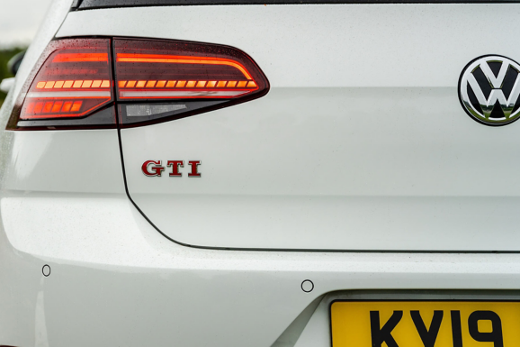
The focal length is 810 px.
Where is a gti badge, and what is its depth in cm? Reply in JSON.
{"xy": [174, 166], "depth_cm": 127.4}
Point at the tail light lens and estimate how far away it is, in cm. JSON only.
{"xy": [132, 82], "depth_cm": 129.5}
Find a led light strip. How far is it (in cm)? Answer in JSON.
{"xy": [184, 84], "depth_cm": 128.2}
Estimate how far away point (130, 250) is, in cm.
124.9
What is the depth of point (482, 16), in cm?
127.4
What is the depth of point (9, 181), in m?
1.325
